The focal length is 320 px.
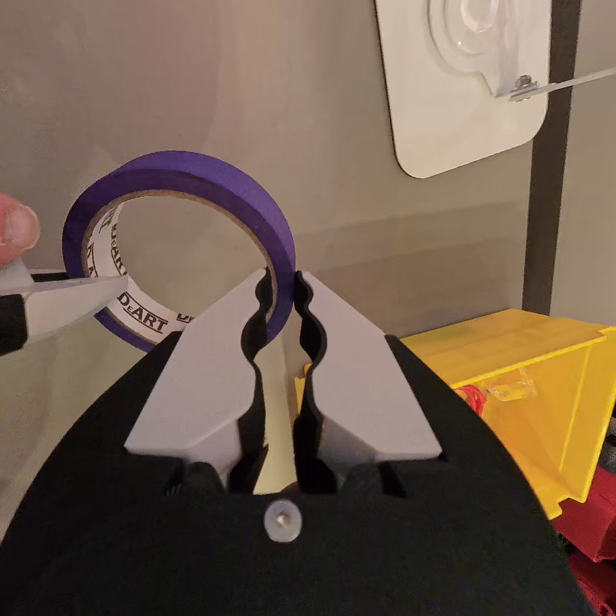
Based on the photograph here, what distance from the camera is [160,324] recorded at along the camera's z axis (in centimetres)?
15.7

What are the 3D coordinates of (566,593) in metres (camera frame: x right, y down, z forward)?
(0.037, 0.041, 0.050)

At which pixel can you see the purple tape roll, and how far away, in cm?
(198, 171), 10.3 cm

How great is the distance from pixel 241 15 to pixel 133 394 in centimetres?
25.4

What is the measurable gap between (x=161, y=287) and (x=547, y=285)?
17.04 inches

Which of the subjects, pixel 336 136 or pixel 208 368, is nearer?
pixel 208 368

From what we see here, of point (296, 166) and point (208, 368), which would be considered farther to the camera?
point (296, 166)

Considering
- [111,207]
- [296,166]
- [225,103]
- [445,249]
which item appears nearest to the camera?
[111,207]

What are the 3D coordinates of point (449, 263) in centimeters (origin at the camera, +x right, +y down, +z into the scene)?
(14.2, -4.5, 33.9)

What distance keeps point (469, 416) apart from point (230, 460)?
0.055 meters

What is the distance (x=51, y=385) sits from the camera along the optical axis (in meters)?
0.226

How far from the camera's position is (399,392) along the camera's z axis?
0.260ft

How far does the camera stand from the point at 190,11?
194 mm

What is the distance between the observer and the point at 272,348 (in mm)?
290

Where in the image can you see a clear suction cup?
(480, 6)

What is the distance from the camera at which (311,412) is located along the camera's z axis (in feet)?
0.237

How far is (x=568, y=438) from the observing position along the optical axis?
0.374 m

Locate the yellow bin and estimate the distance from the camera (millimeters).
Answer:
(541, 408), 392 millimeters

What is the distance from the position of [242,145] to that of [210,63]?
0.173 ft

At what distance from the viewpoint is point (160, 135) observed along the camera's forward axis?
0.207 metres
